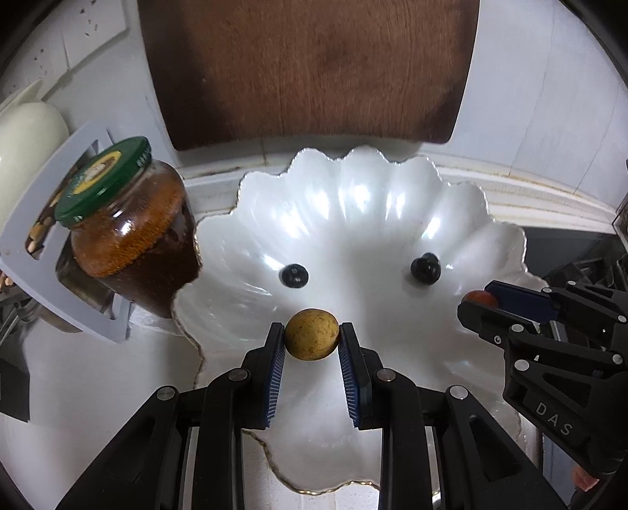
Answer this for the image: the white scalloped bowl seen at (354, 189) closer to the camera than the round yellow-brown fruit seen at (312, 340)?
no
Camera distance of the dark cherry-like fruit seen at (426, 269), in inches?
7.5 in
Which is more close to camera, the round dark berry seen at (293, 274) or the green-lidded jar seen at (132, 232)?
the green-lidded jar
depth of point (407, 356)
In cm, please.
17.0 cm
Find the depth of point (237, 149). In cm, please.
23.3 cm
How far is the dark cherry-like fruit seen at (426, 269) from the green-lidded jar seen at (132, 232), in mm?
217 mm
